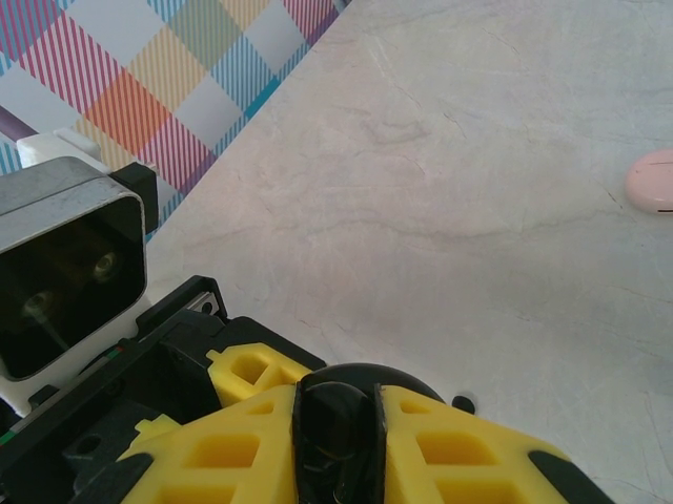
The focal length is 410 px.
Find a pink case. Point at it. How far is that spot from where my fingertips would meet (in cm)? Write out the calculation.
Where the fingertips would meet: at (338, 409), depth ≈ 9.3 cm
Pink case: at (650, 175), depth ≈ 28.3 cm
Ahead = object depth − fingertip depth = 28.3 − 9.3 = 19.0 cm
Right of the fingertips ≈ 21.9 cm
Down from the fingertips ≈ -8.9 cm
Distance = √(ahead² + right² + down²) = √(19.0² + 21.9² + (-8.9)²) = 30.3 cm
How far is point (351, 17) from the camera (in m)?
0.66
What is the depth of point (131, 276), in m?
0.12
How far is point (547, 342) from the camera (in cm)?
28.1
